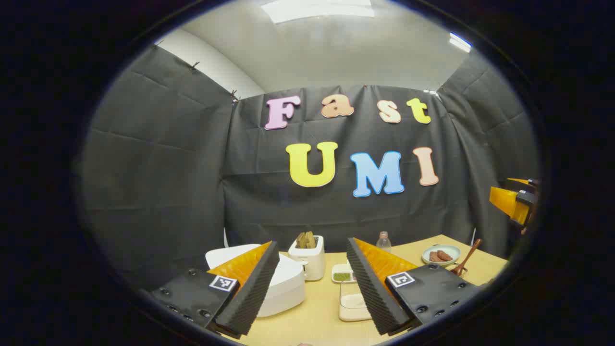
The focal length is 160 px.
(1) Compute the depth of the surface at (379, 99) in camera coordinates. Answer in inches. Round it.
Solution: Close to 39 in.
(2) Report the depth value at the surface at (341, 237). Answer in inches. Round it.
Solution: The surface at (341, 237) sits about 35 in away.
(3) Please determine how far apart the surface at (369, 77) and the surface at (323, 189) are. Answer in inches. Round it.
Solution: 104 in
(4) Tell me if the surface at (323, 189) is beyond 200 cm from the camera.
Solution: no
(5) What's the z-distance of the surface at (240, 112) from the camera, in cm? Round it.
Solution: About 126 cm.
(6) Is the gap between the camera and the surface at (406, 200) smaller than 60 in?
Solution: yes
